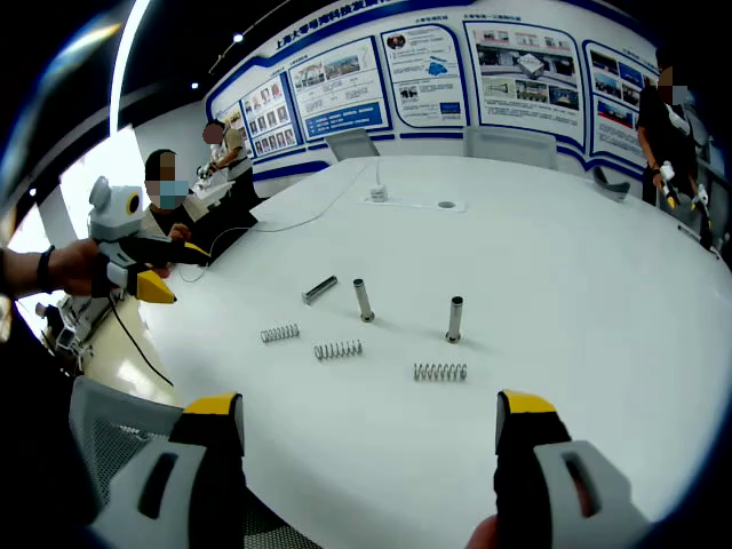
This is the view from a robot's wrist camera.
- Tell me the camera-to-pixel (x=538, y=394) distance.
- 0.17 metres
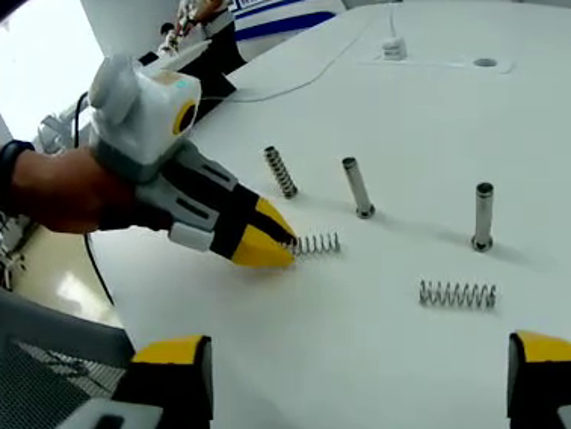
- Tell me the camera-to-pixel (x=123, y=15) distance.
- 3.31 metres
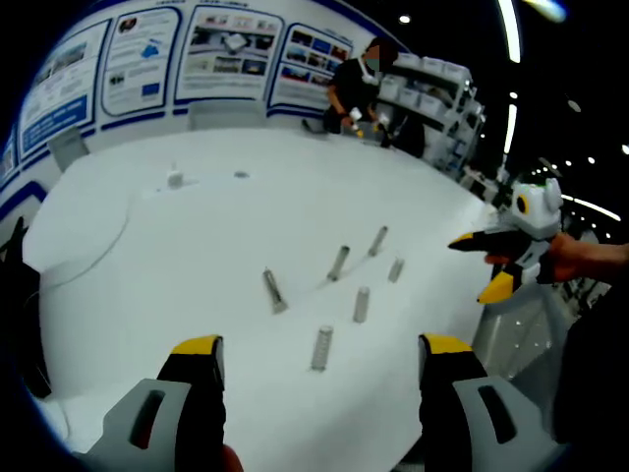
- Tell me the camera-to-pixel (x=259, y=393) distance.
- 0.16 metres
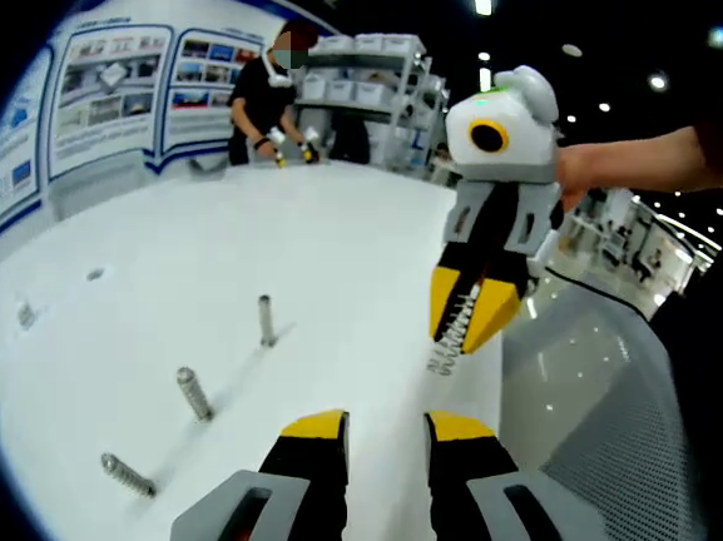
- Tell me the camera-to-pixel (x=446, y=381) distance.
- 0.25 metres
